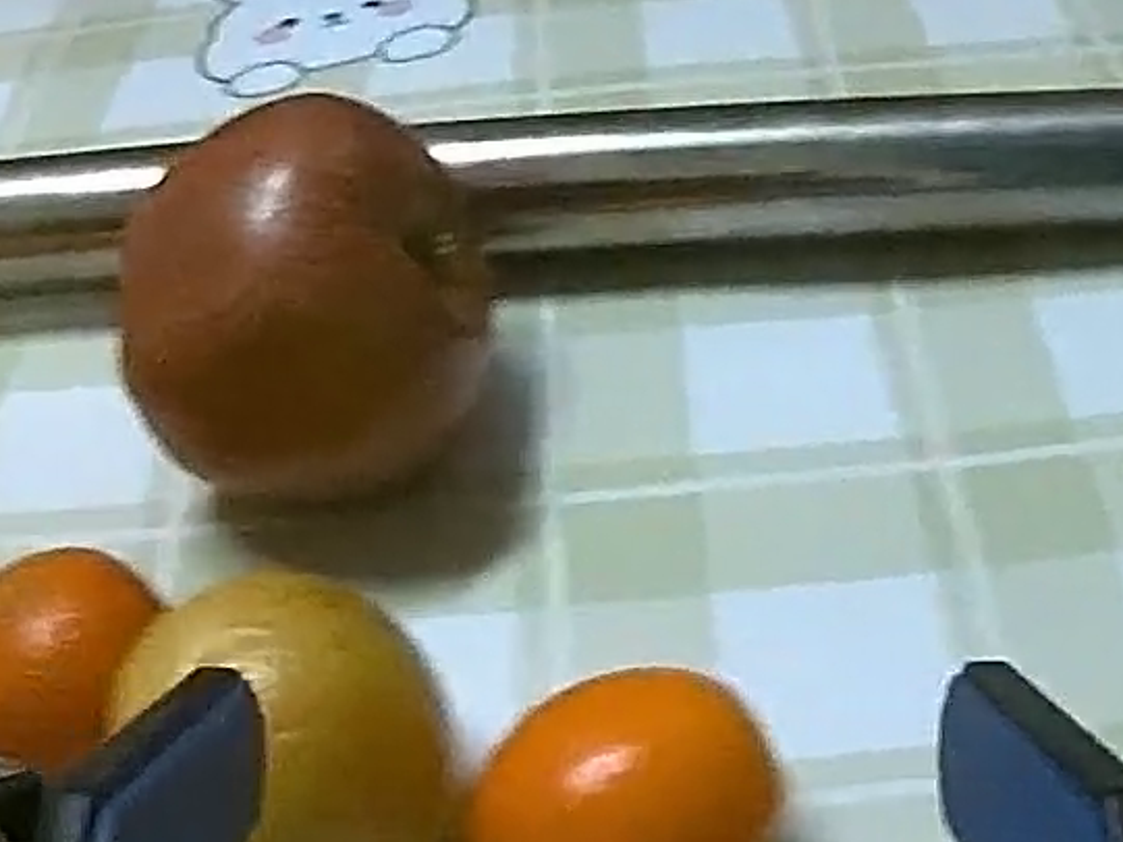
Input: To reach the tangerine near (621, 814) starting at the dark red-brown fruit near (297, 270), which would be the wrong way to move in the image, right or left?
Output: left
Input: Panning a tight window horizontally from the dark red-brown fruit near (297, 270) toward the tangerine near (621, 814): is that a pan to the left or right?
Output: right
